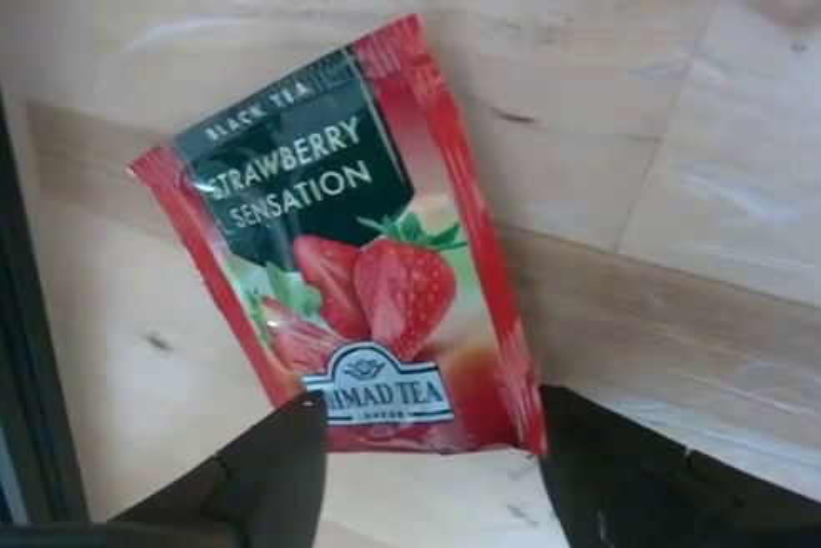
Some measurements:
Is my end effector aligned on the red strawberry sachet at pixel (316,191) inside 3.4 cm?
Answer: no
